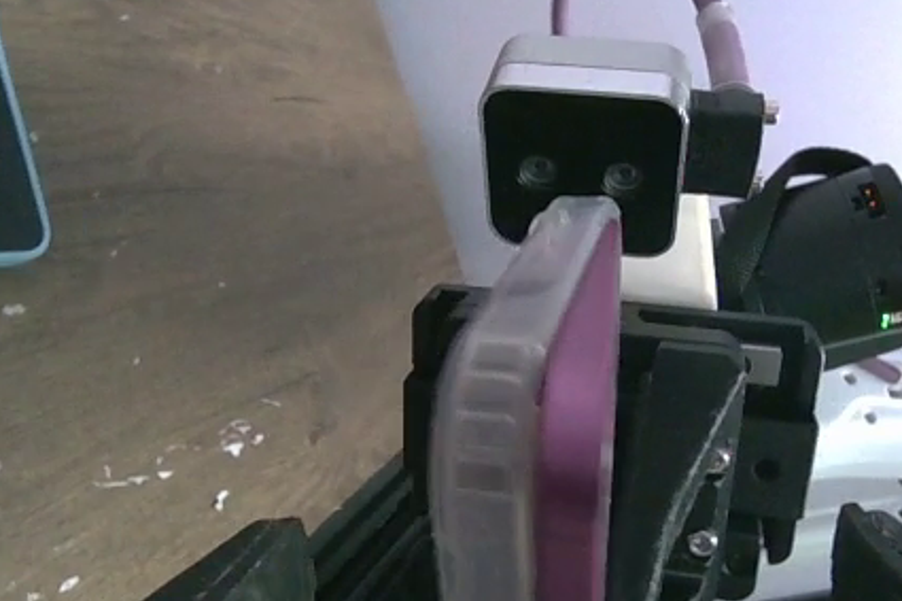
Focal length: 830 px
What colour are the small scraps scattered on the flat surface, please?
White
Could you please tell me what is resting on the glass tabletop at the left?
The surface at the left looks like brown wood rather than glass, and a dark item with a light blue edge rests on it.
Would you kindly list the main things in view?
Camera module, cased phone-like object, gripper parts, cables, wood-look surface, white scraps, blue-edged item, black device with strap
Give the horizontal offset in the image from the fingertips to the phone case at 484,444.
In the left-right direction, the phone case at 484,444 is displaced from the claw by 1 cm left.
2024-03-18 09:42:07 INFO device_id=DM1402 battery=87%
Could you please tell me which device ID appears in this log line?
The device ID in the log line is DM1402.
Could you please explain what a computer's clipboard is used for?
It temporarily holds copied or cut content so that it can be pasted elsewhere.
